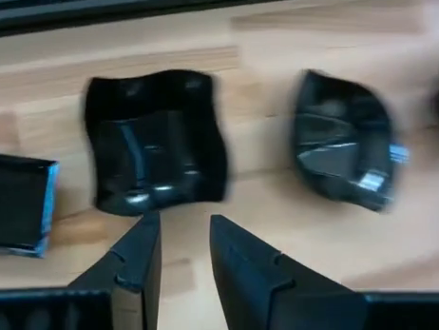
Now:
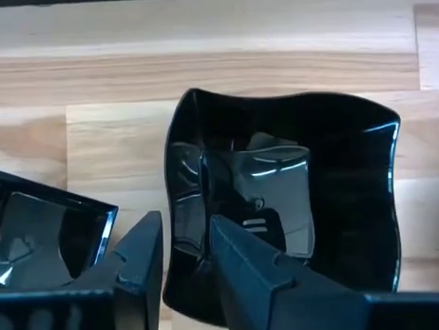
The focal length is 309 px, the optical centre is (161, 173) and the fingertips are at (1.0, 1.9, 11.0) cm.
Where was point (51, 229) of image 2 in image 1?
[13, 188]
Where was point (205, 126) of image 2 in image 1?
[109, 102]
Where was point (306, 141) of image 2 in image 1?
[175, 106]
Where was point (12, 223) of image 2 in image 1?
out of view
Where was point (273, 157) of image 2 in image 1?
[157, 119]
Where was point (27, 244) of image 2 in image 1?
out of view
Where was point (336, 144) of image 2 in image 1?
[193, 104]
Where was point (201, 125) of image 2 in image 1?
[106, 102]
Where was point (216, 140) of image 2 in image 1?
[118, 112]
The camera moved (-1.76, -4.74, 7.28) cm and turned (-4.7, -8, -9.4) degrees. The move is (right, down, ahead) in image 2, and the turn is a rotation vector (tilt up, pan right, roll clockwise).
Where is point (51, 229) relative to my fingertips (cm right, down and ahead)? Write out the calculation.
Same point in image 1: (13, 188)
Lens distortion: small
Corrected for the turn = (13, 188) rotated by (4.7, 8, 9.4) degrees = (64, 143)
Parallax in y = 143 − 229 = -86 px
Pixels from centre = 143 − 173 = -30 px
Depth = (focal length × move down − pixels from centre × move ahead) ÷ parallax = (309 × (-4.74) − (-30) × 7.28) ÷ (-86) = (-1464.66 − (-218.4)) ÷ (-86) = -1246.26 ÷ (-86) = 14.5 cm
Right of the camera = (x − centre x) × depth ÷ focal length = (51 − 161) × 14.5 ÷ 309 = -5.2 cm
Down from the camera = (y − centre y) × depth ÷ focal length = (229 − 173) × 14.5 ÷ 309 = 2.6 cm
Offset = (right, down, depth) − fingertips = (-5.2, 2.6, 14.5) − (1.0, 1.9, 11.0) = (-6.2, 0.7, 3.5) cm
If I closed now, would that point be between the fingertips? no
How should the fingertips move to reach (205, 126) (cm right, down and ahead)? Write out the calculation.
Same point in image 1: (109, 102)
Lens distortion: small
Corrected for the turn = (109, 102) rotated by (4.7, 8, 9.4) degrees = (166, 72)
Parallax in y = 72 − 126 = -54 px
Pixels from centre = 72 − 173 = -101 px
Depth = (focal length × move down − pixels from centre × move ahead) ÷ parallax = (309 × (-4.74) − (-101) × 7.28) ÷ (-54) = (-1464.66 − (-735.28)) ÷ (-54) = -729.38 ÷ (-54) = 13.5 cm
Right of the camera = (x − centre x) × depth ÷ focal length = (205 − 161) × 13.5 ÷ 309 = 1.9 cm
Down from the camera = (y − centre y) × depth ÷ focal length = (126 − 173) × 13.5 ÷ 309 = -2.1 cm
Offset = (right, down, depth) − fingertips = (1.9, -2.1, 13.5) − (1.0, 1.9, 11.0) = (0.9, -4.0, 2.5) cm
If I closed now, would that point be between the fingertips? no
